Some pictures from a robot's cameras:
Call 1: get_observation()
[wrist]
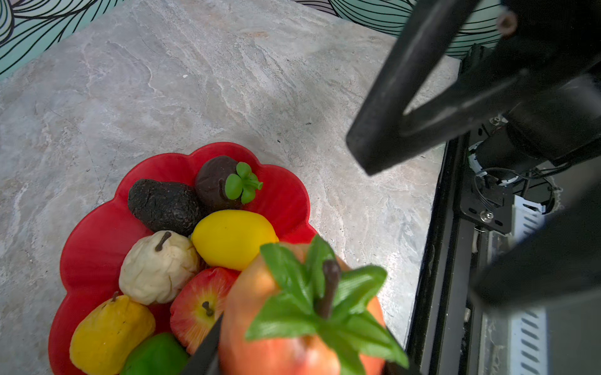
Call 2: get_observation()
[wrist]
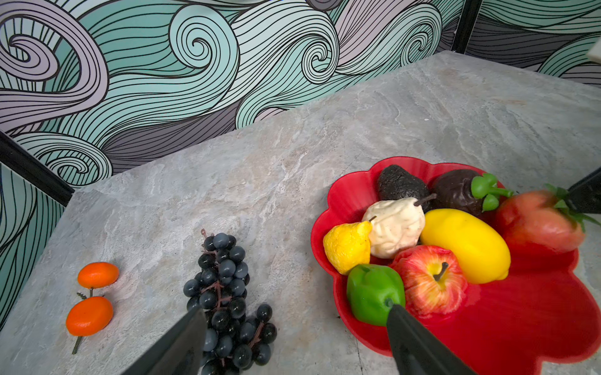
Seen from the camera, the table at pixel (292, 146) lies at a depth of 0.473m.
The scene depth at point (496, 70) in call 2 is 0.535m.
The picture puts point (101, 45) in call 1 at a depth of 0.396m.
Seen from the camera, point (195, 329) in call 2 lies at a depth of 0.082m.
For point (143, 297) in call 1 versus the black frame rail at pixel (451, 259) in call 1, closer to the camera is point (143, 297) in call 1.
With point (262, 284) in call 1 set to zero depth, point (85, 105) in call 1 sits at 0.272m.
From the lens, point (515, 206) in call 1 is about 0.278m away.
